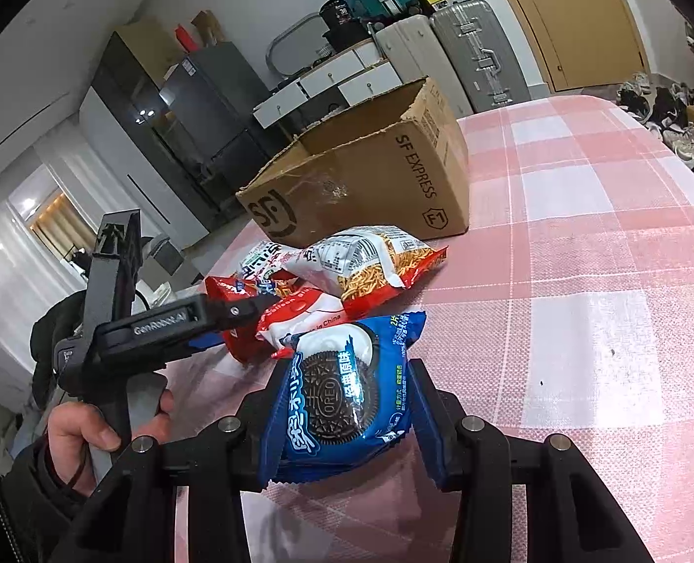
**I want the depth gap: how far behind the blue Oreo pack @ (335,395) is the bench @ (606,272)? Use centimeters. Roughly is fine. Reply in plain English.**
The bench @ (606,272) sits 5 centimeters further back.

**Is the distance from the camera to the spot at (580,372) smaller than the distance from the camera to the spot at (494,526)?**
no

**From the camera, how far is the spot at (462,159)? Use centimeters. Roughly is fine. Reply in plain English.**
Somewhere near 29 centimeters.

